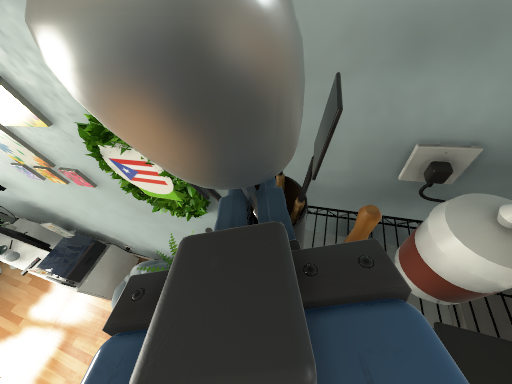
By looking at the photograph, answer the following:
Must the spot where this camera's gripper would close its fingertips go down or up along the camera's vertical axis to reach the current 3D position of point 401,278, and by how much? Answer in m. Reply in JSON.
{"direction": "down", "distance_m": 0.031}

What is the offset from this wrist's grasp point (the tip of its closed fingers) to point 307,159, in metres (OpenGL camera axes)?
(0.111, 0.063, -0.262)

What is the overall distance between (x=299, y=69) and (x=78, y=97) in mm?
47

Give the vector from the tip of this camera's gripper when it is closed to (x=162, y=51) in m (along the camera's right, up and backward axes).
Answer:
(-0.013, 0.017, 0.127)

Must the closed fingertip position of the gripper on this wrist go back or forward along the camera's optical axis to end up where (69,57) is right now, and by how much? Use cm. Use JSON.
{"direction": "back", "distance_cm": 12.6}

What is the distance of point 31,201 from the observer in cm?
157.2

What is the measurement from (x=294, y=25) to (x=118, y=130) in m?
0.05

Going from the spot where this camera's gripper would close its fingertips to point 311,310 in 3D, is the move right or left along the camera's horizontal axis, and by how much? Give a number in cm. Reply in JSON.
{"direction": "right", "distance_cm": 1.7}

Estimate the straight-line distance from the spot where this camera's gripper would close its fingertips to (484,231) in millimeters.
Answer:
242

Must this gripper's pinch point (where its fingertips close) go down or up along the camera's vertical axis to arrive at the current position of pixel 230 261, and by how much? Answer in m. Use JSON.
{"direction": "down", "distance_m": 0.022}

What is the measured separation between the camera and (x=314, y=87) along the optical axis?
0.30 meters

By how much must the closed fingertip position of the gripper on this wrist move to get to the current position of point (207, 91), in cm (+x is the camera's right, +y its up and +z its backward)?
(-0.8, 1.4, 11.9)

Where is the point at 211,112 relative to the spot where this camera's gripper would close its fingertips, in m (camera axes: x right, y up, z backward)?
(-0.008, 0.012, 0.114)

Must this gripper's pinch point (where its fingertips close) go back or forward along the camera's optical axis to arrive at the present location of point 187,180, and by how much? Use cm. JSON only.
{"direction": "back", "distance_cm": 7.6}

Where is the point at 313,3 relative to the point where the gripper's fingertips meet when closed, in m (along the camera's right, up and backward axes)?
(0.068, 0.214, -0.072)

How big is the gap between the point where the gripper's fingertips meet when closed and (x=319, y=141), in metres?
0.09

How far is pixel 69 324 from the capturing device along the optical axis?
1.93 m

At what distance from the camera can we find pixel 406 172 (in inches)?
14.39

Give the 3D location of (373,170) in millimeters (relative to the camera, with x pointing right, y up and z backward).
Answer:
(234, 43, -394)

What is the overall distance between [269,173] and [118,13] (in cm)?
6.4
